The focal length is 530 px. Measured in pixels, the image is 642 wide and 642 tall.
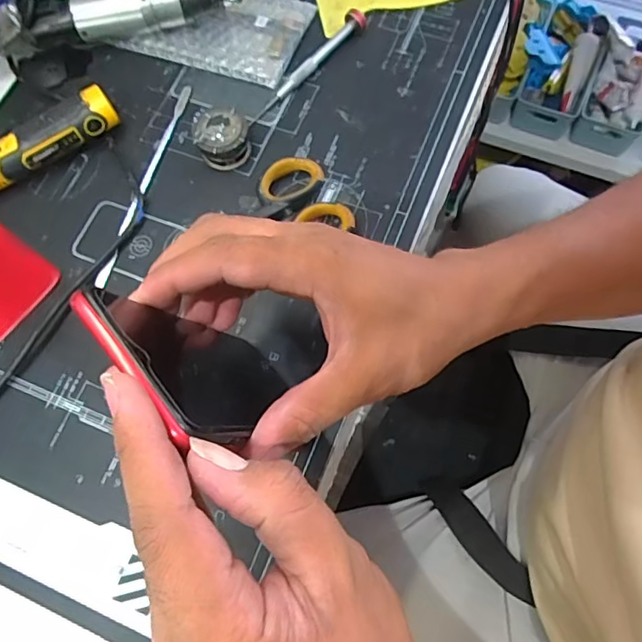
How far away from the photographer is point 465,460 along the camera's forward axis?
0.585 meters

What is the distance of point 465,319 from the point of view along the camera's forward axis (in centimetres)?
24.6

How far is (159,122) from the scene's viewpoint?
398 mm

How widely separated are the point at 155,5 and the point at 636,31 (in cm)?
91.6

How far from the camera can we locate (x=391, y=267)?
0.238 metres

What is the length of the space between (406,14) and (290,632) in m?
0.435

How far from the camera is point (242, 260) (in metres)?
0.223

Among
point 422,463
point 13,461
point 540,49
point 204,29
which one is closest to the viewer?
point 13,461

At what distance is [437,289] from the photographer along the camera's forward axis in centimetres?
24.3

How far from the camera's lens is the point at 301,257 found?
0.224m

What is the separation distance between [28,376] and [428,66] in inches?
14.10

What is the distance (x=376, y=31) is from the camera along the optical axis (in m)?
0.419

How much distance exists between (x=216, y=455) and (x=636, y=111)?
949mm

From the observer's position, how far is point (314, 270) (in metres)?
0.224

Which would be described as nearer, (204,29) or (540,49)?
(204,29)

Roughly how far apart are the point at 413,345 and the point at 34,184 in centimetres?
30.9

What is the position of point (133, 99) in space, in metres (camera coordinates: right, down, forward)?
(-0.142, -0.169, 0.405)

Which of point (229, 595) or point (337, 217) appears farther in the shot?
point (337, 217)

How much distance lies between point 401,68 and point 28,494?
38.6 cm

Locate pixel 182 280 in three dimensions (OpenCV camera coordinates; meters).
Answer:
(-0.059, -0.017, 0.225)

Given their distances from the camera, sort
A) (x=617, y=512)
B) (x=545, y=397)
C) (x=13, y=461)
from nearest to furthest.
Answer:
1. (x=617, y=512)
2. (x=13, y=461)
3. (x=545, y=397)

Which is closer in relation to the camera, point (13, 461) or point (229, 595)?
point (229, 595)

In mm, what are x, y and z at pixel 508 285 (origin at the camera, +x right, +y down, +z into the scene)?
(92, -17, 261)
